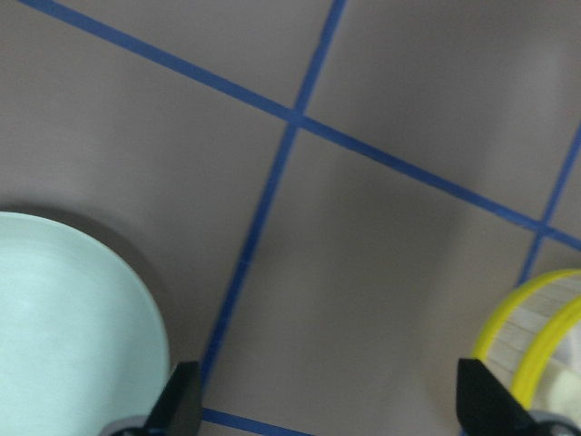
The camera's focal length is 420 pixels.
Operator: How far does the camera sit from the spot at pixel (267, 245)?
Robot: 32.6cm
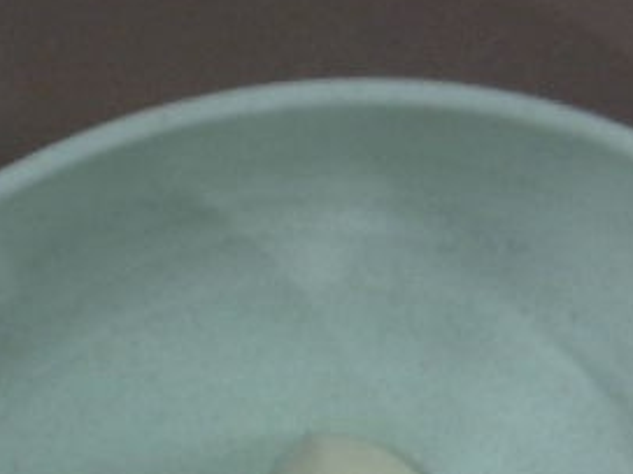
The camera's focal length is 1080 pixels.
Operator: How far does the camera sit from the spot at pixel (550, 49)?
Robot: 16.7cm
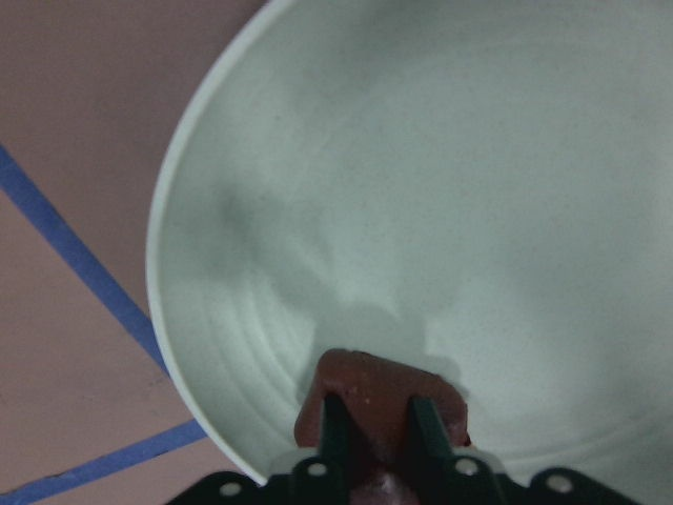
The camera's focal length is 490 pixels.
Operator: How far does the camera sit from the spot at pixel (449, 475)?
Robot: 11.0cm
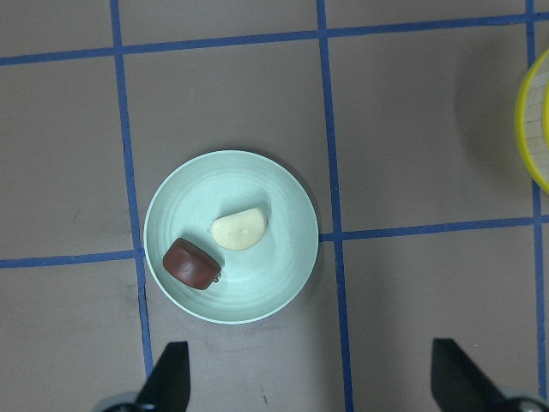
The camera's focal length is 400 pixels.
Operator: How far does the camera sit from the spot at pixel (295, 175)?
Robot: 47.8cm
